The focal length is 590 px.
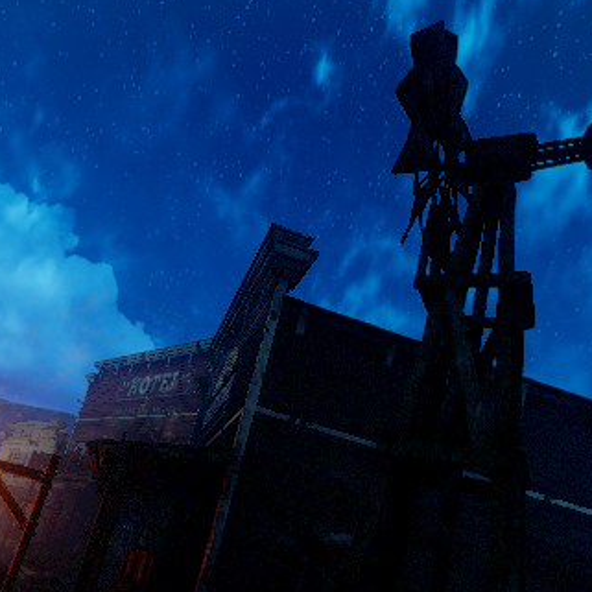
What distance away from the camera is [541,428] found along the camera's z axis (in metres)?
11.6

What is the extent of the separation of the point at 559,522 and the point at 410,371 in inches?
156

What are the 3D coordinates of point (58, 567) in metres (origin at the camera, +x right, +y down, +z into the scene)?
(-8.50, 9.71, 19.23)

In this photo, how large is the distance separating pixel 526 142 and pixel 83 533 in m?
24.0

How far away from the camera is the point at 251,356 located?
1149 cm

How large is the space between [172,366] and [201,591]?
23.1 m

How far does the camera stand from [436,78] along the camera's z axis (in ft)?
21.7

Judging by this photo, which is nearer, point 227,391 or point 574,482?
point 574,482

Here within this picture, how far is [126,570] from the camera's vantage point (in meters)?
9.65

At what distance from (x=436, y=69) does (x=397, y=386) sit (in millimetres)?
6020

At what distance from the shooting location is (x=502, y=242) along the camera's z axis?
5.96 m

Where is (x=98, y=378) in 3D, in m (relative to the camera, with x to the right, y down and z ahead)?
(-12.71, 5.45, 36.64)

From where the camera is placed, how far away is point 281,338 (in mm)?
10758

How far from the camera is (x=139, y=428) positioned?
99.6ft

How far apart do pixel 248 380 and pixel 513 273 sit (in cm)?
633

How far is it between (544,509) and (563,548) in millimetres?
755

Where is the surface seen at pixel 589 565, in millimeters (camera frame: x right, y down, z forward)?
(5434, 5051, 10799)

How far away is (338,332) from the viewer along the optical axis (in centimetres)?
1116

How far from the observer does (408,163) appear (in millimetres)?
6034
